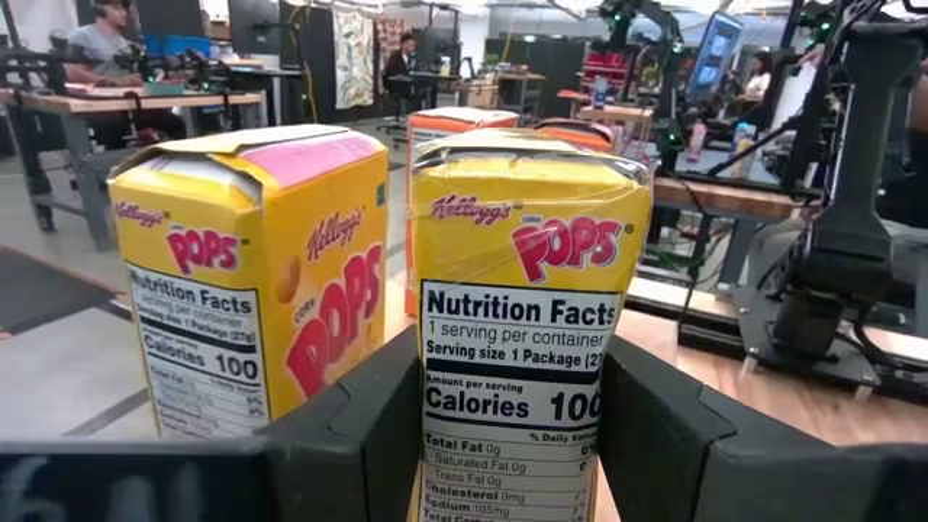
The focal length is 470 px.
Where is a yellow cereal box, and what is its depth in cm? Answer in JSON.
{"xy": [250, 209], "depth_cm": 9.7}
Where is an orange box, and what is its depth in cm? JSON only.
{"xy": [442, 122], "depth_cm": 24.5}
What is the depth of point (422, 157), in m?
0.079
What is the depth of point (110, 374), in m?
1.751
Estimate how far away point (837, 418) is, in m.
0.460
